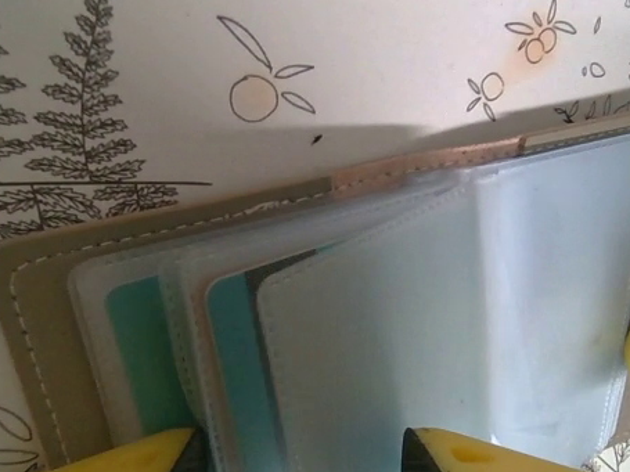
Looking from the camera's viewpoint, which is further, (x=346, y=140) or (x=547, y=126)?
(x=547, y=126)

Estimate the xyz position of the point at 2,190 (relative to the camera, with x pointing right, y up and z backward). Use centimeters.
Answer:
(-4.6, 0.7, -7.8)

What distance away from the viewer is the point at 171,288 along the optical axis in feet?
0.284

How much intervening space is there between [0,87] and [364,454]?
0.302 ft

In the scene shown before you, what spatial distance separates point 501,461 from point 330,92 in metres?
0.066

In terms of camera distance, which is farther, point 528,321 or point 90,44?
point 528,321

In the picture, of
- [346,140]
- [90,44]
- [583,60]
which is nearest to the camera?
[90,44]

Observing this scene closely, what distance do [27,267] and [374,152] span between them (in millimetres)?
64

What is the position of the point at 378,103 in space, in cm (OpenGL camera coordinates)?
(1.2, 2.5, -10.2)

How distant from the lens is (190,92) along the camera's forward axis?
87 mm

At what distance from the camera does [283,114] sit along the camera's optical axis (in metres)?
0.095

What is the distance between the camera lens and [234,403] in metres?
0.092

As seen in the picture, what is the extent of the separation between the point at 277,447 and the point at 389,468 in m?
0.030

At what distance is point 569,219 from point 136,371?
0.097m

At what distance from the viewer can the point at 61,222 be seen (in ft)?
0.273

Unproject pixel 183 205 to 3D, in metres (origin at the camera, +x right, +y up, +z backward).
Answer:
(-0.022, 0.005, -0.091)

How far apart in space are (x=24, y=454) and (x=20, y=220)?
0.042 metres

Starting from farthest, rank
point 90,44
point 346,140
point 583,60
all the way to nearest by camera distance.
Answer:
point 583,60 → point 346,140 → point 90,44

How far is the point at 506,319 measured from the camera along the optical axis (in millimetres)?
122

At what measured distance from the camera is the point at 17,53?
0.075 meters

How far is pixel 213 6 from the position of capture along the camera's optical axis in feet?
0.279

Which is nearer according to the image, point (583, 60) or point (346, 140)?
point (346, 140)

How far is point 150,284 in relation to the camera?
0.282ft
